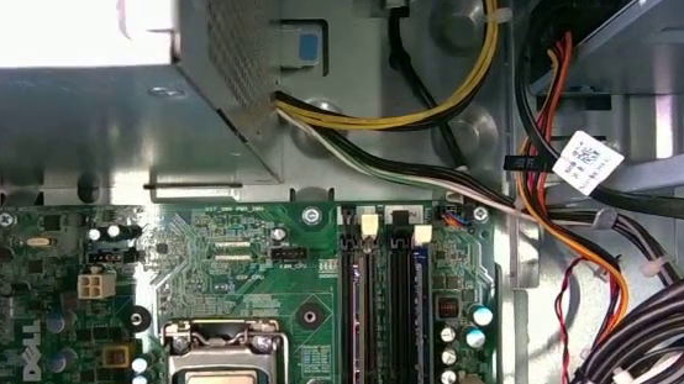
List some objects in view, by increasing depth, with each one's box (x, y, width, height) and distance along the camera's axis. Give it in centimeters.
- orange wire: [537, 32, 36, 177]; 17.0 cm
- black cable bundle: [548, 209, 132, 76]; 17.9 cm
- black cable bundle: [317, 127, 197, 79]; 20.0 cm
- blue plastic part: [299, 33, 21, 29]; 22.1 cm

